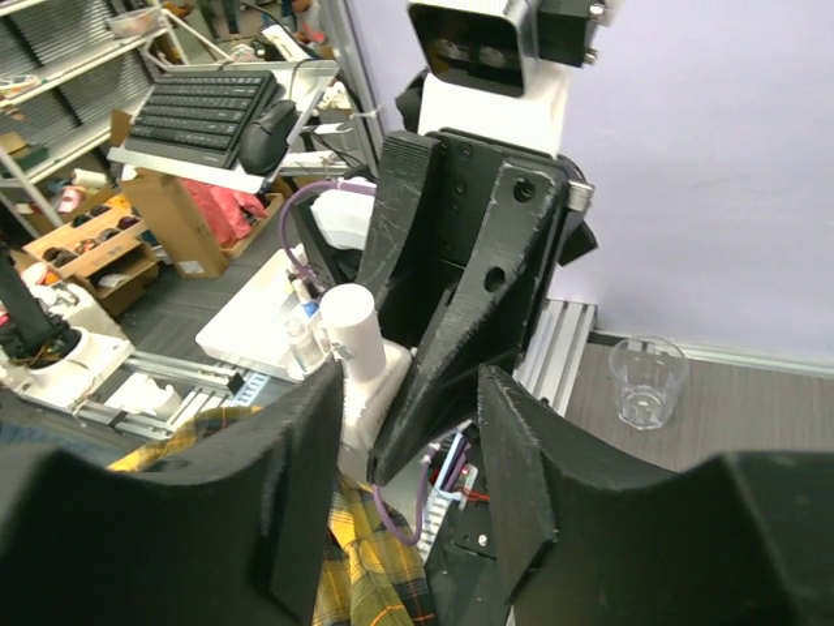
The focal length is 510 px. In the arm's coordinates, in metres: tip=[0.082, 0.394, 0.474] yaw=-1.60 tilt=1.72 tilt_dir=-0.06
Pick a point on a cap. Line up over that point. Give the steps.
Cap: pixel (359, 342)
Where the gripper would land: below the image
Error right in the image: about -0.013 m
Error up in the image: about 0.008 m
Image right, in the arm's axes = (cos(yaw), sin(yaw)) = (cos(-1.60), sin(-1.60)) = (-0.029, -1.000)
Image up, in the arm's axes = (-sin(yaw), cos(yaw)) = (1.000, -0.029)
Move = error right * image right + error up * image up = -0.013 * (-0.029, -1.000) + 0.008 * (1.000, -0.029) = (0.008, 0.013) m
New position = tip + move = (0.082, 0.394) + (0.008, 0.013) = (0.090, 0.407) m
Distance to move = sqrt(0.008^2 + 0.013^2) = 0.015 m
Lined up before moving (within 0.02 m)? 0.015 < 0.02, so yes
